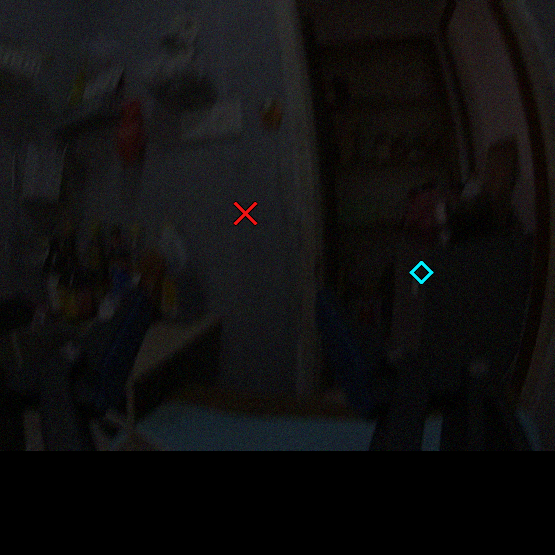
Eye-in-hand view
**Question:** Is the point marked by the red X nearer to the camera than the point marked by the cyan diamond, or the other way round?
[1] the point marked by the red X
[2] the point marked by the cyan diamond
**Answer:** 1

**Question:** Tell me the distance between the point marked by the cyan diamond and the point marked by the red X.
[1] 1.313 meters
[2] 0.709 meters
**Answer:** 2

